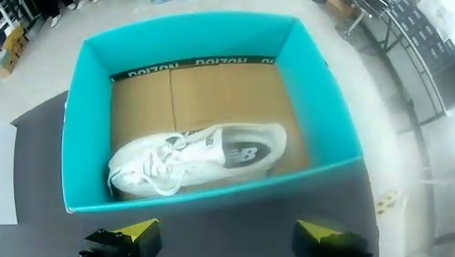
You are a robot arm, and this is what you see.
Input: In normalised coordinates running from -1 at the left edge to +1 at the right edge, is the teal shoebox's horizontal coordinate positive or negative?
Output: Negative
Input: If you numbered the white shoe and the teal shoebox from right to left, which would get number 1: the teal shoebox or the white shoe?
Output: The white shoe
